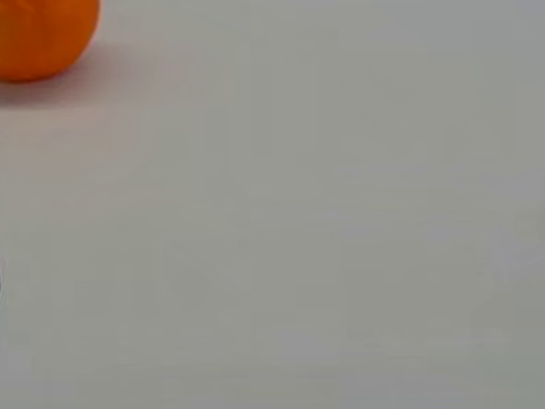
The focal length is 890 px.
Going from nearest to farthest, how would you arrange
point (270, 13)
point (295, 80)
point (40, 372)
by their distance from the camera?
point (40, 372), point (295, 80), point (270, 13)

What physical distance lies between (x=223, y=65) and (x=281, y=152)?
0.299 ft

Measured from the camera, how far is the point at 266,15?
20.09 inches

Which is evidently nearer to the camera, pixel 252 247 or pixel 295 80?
pixel 252 247

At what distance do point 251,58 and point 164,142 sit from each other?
0.304 ft

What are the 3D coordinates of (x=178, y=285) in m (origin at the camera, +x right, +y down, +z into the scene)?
(-0.033, 0.029, 0.309)

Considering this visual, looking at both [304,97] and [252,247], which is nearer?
[252,247]

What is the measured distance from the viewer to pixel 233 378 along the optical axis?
271 mm

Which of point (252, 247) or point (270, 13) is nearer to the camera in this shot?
point (252, 247)

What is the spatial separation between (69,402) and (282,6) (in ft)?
1.04

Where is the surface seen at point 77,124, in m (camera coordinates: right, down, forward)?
(-0.089, -0.035, 0.406)

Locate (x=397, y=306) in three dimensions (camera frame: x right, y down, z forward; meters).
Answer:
(0.042, 0.035, 0.300)

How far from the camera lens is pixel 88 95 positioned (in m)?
0.43

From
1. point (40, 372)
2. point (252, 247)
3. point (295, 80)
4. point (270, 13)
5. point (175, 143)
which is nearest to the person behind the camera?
point (40, 372)

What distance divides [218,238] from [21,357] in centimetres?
8.8

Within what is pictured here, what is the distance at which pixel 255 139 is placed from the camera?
1.292ft

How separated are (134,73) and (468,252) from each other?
204 millimetres

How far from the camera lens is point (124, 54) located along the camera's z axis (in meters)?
0.47

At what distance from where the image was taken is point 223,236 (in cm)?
33.4

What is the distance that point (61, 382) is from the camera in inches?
10.62

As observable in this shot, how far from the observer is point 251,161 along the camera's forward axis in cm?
37.8

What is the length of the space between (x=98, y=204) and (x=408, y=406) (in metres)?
0.15

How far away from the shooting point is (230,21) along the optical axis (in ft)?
1.65
